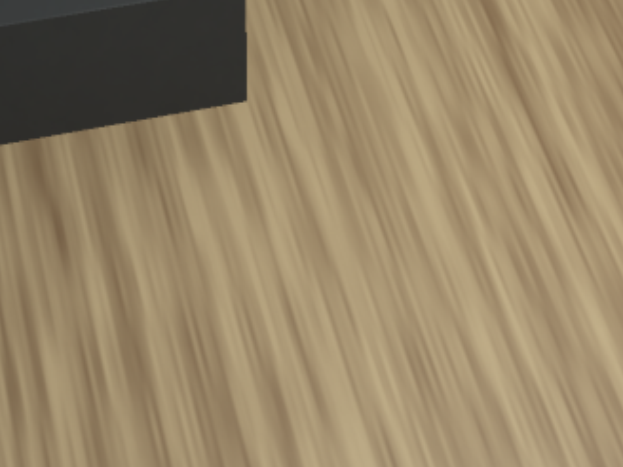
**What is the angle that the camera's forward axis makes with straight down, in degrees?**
29 degrees

